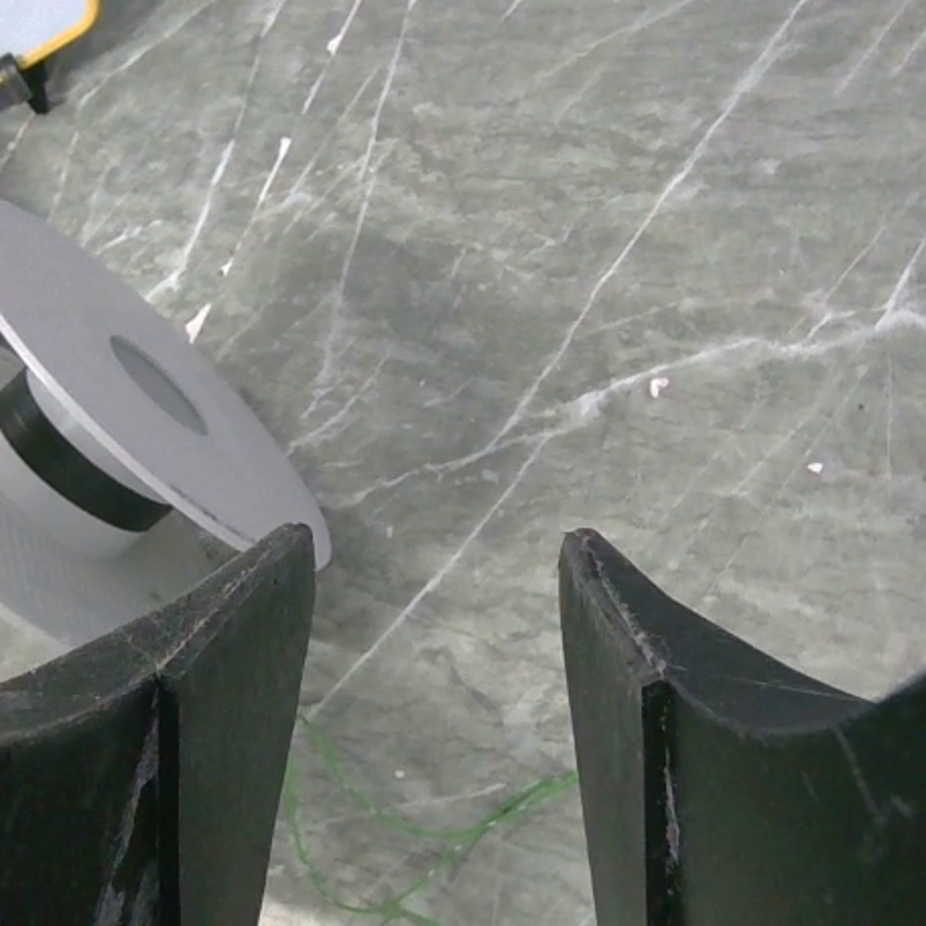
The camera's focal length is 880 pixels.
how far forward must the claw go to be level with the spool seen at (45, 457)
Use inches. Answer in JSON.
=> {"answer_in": 4.4}
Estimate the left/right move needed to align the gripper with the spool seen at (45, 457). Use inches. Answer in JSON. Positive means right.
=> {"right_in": -5.7}
